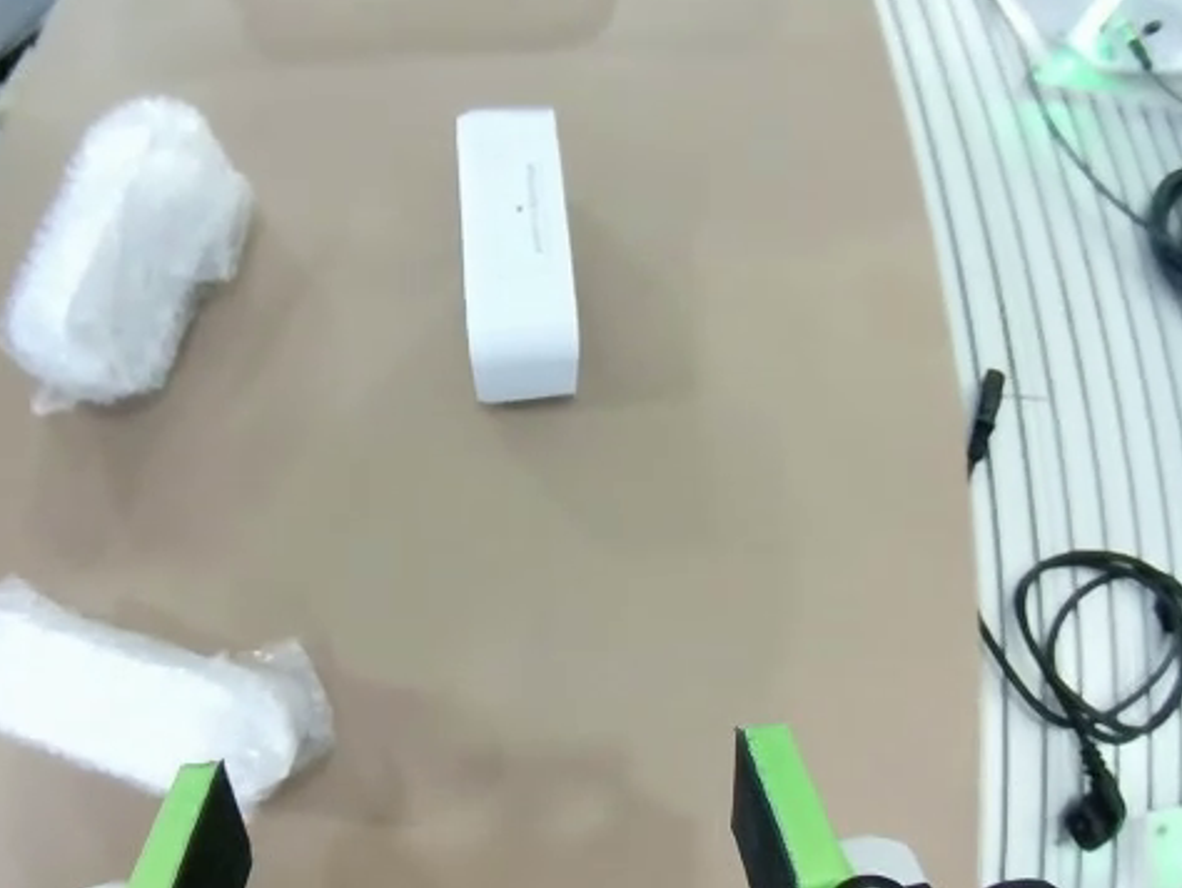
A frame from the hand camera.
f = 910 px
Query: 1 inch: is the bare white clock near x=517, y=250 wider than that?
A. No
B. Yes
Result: B
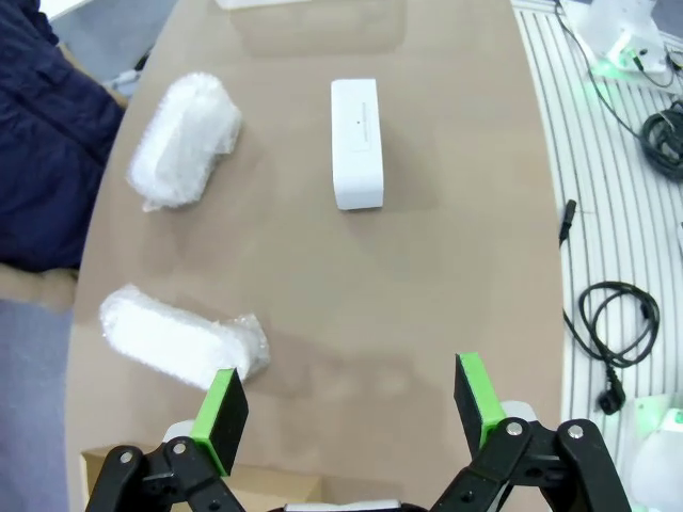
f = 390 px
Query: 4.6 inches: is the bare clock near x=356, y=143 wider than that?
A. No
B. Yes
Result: A
